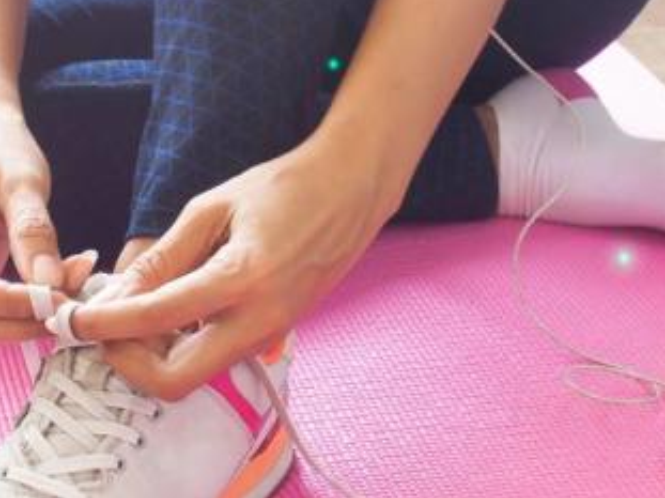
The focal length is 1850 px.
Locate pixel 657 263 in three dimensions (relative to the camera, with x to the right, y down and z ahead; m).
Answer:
(0.23, 0.01, 1.33)

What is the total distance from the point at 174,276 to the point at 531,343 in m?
0.41

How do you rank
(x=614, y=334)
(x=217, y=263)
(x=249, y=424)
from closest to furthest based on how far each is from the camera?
(x=217, y=263) < (x=249, y=424) < (x=614, y=334)

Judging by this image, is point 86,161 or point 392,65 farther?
point 86,161

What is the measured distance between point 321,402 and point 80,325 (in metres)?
0.33

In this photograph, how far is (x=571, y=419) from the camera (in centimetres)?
113

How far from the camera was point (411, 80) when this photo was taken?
94cm

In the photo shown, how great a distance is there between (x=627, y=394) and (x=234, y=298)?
39 centimetres

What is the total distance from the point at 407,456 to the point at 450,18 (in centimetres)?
28

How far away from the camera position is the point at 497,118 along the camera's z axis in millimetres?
1362

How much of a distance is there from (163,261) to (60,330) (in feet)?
0.19

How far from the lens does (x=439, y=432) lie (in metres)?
1.12

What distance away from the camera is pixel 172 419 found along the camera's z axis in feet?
3.16

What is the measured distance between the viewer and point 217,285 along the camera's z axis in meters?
0.84

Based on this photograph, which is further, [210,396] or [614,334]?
[614,334]

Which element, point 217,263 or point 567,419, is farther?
point 567,419

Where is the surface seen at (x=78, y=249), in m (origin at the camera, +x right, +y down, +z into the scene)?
(-0.18, 0.00, 1.28)

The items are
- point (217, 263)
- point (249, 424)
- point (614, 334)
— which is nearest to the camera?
point (217, 263)

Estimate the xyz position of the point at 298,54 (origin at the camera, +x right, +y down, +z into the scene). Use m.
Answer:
(-0.02, -0.10, 0.96)

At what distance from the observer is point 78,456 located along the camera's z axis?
93 centimetres

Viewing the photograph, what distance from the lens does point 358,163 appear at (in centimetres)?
91

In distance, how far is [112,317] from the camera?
837 mm

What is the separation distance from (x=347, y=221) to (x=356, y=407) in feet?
0.84
